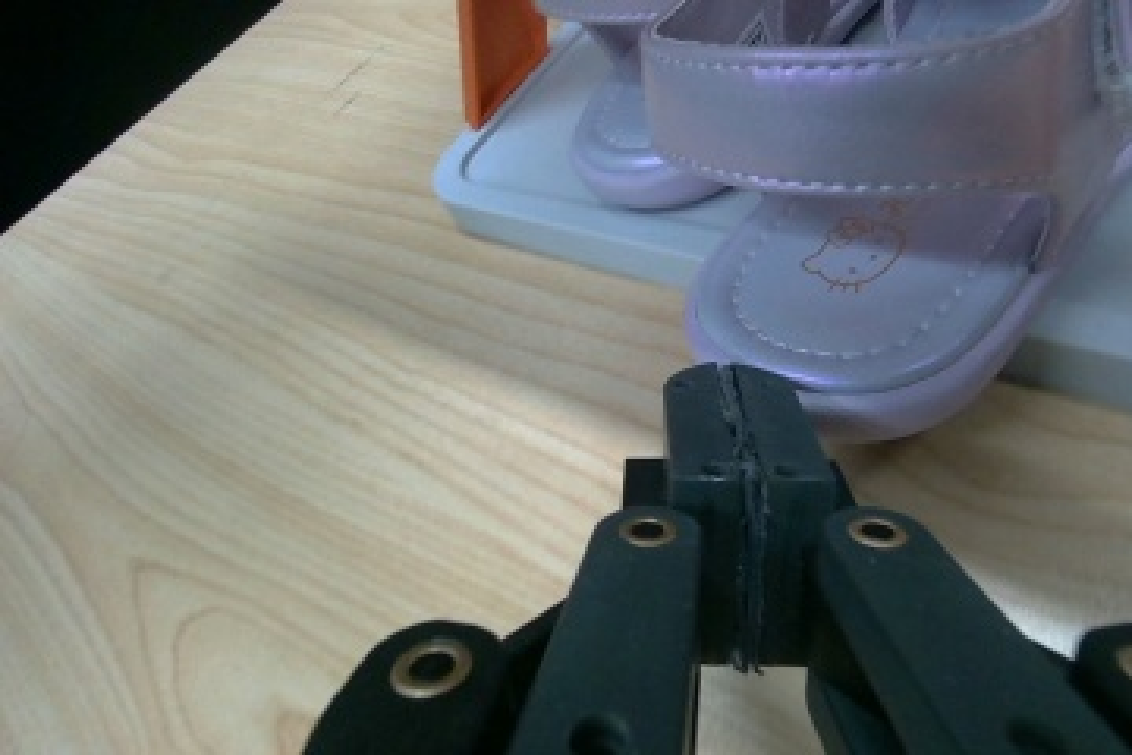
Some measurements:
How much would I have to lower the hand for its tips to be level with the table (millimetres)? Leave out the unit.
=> 21
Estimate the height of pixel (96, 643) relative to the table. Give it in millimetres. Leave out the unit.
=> 0
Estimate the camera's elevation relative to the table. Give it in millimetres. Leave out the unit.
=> 114
